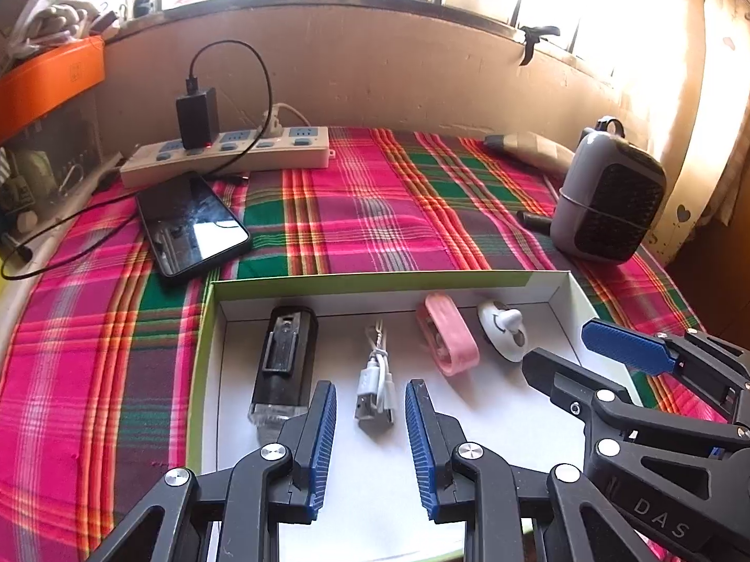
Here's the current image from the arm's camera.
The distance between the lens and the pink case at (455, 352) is 16.8 centimetres.
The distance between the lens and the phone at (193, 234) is 22.6 centimetres.
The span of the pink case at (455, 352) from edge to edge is 2.5 centimetres.
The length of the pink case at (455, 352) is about 4.8 centimetres.
